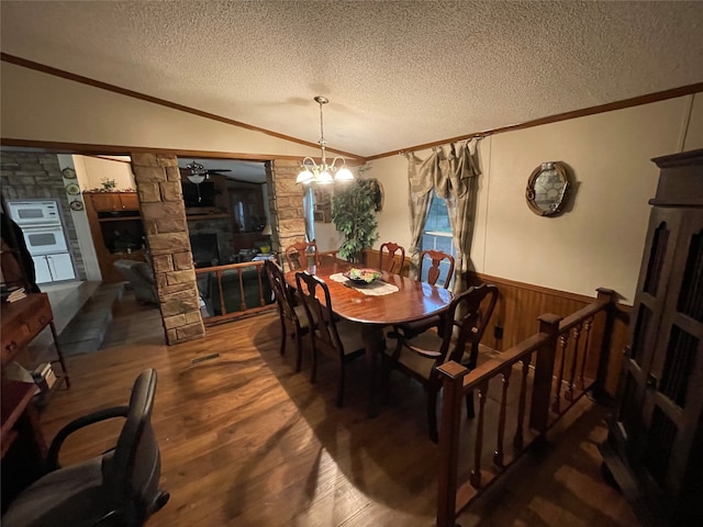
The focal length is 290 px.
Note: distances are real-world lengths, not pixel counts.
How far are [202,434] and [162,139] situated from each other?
2.73 meters

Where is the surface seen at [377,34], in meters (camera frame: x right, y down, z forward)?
(0.14, -1.26, 1.58)

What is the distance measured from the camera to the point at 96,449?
185 cm

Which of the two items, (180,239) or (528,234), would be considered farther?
(180,239)

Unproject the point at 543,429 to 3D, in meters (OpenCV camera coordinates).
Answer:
(1.19, 1.04, 1.79)

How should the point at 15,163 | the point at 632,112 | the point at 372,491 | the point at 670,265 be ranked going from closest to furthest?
the point at 670,265
the point at 372,491
the point at 632,112
the point at 15,163

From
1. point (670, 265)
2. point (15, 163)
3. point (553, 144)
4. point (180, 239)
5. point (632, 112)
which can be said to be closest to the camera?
point (670, 265)

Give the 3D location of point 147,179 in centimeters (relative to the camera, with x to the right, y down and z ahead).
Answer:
(-203, -84, 287)

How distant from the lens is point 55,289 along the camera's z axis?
5.07 meters

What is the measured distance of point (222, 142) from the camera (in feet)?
10.6

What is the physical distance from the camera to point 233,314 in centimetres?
382

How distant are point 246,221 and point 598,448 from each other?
778 cm

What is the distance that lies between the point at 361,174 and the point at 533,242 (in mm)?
2672

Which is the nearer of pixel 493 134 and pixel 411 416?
pixel 411 416

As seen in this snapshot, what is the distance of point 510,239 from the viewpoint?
8.66 feet

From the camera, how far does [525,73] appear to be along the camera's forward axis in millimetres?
1744

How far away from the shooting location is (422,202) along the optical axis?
3.44 metres

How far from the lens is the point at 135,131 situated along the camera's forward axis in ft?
9.09

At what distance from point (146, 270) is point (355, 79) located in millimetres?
4109

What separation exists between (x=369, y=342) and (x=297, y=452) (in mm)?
817

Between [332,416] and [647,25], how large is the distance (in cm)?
273

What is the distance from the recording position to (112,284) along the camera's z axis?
18.1 ft

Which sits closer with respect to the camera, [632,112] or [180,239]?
[632,112]
